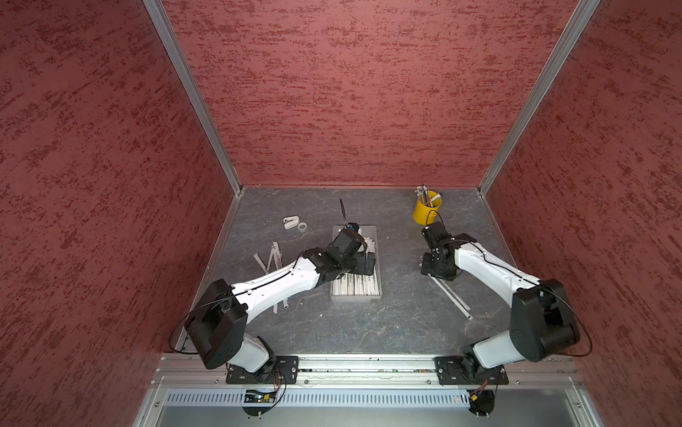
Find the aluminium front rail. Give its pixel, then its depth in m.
(552, 369), 0.775 m
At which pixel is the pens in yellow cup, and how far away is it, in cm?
(421, 191), 97.7 cm
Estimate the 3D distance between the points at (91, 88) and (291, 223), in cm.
68.7
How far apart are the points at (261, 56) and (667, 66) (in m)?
1.008
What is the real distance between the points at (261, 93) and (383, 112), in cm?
44.5
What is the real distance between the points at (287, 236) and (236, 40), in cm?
68.8
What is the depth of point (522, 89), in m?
0.910
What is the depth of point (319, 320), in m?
0.850
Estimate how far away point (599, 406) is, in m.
0.699
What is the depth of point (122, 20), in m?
0.637
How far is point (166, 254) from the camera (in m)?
0.789
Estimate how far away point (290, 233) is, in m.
1.069
